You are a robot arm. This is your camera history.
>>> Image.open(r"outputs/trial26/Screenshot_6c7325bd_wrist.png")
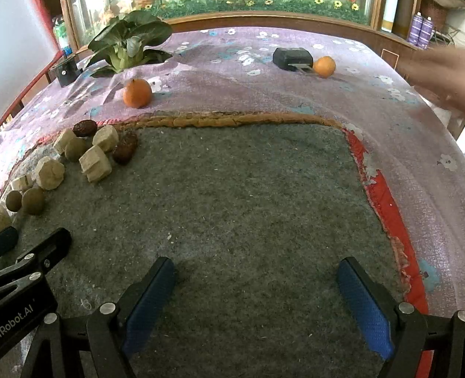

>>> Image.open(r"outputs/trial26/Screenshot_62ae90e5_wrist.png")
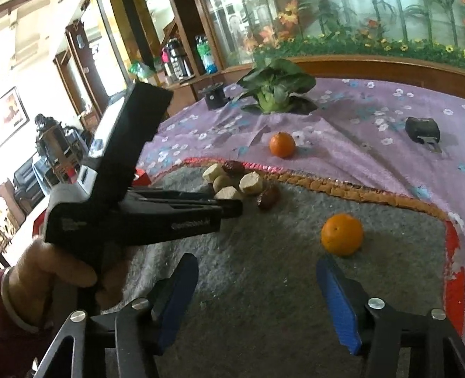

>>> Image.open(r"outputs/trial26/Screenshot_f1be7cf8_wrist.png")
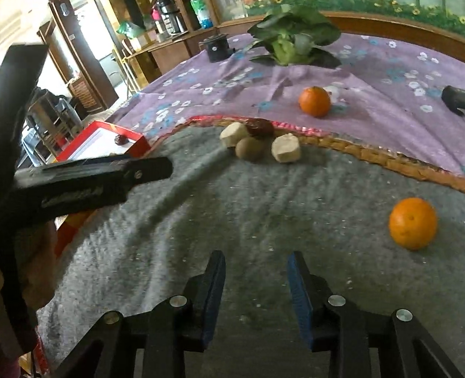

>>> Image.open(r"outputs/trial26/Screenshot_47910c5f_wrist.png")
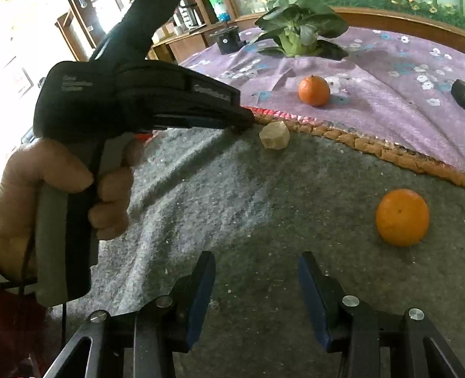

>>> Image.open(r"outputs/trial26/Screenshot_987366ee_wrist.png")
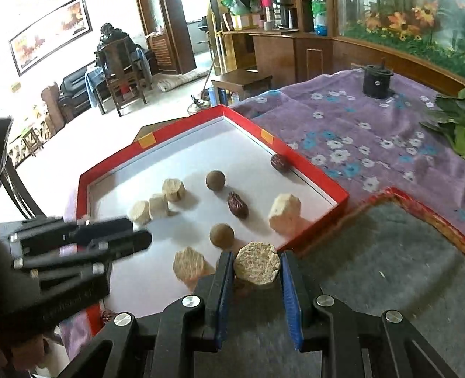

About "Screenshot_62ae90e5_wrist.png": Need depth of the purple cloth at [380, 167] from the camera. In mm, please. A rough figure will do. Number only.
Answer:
214
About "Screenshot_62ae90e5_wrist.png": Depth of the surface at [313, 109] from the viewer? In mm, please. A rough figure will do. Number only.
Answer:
405
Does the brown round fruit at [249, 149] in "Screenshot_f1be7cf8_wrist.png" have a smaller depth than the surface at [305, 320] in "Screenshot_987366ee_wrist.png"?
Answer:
no
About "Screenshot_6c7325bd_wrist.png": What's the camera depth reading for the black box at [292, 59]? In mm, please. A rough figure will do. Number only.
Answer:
272
